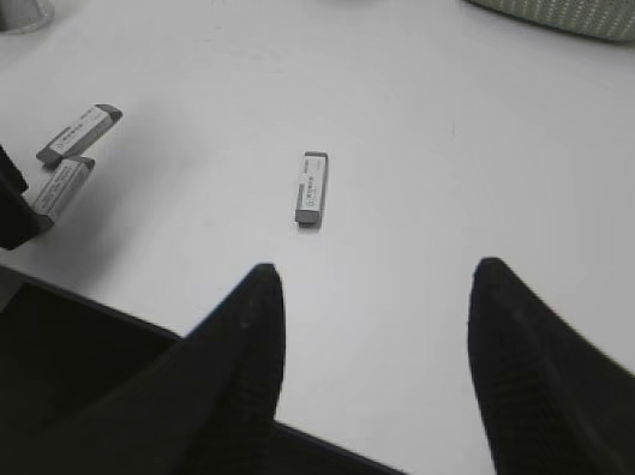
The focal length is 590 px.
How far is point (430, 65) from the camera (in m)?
0.461
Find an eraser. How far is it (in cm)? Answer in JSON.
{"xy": [84, 132], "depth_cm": 39.8}
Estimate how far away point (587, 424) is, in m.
0.067
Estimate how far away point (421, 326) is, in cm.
33.7
